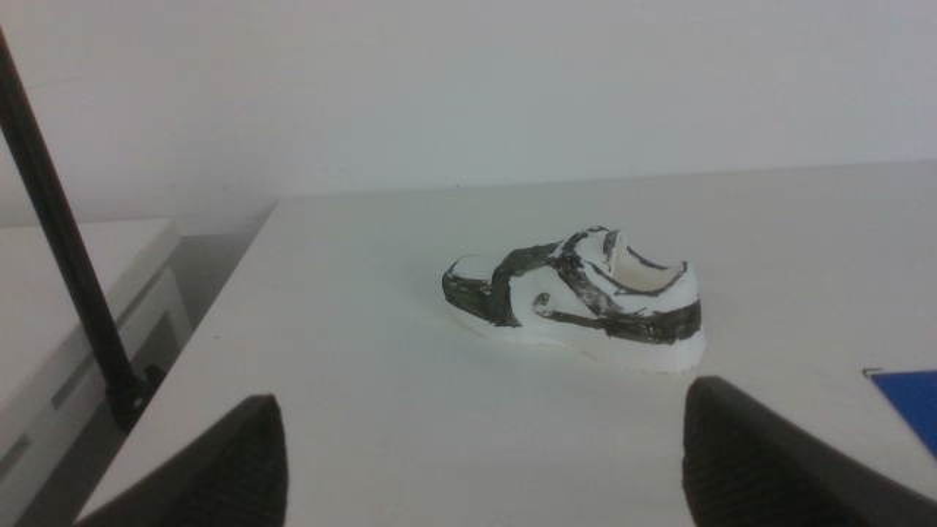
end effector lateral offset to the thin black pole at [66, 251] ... 9.7 inches left
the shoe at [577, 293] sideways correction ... 2.3 inches right
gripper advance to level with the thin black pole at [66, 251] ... 10.9 inches
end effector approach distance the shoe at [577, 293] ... 9.8 inches
